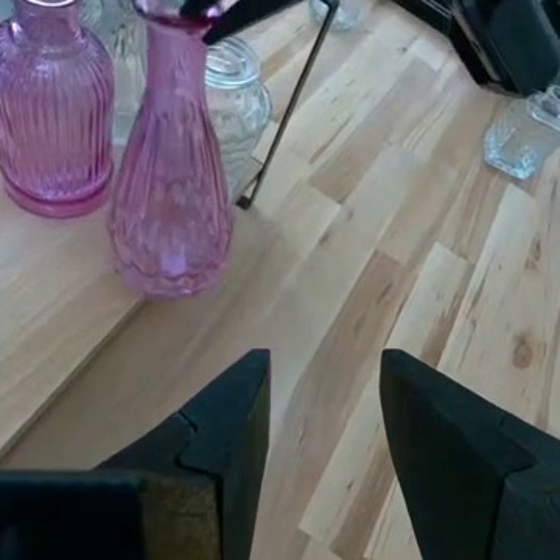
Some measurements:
Question: How much space is there between your fingertips and the ribbed pink vase at (50, 70)? Tell me briefly.
Answer: The distance from the fingertips to the ribbed pink vase at (50, 70) is 21.2 cm.

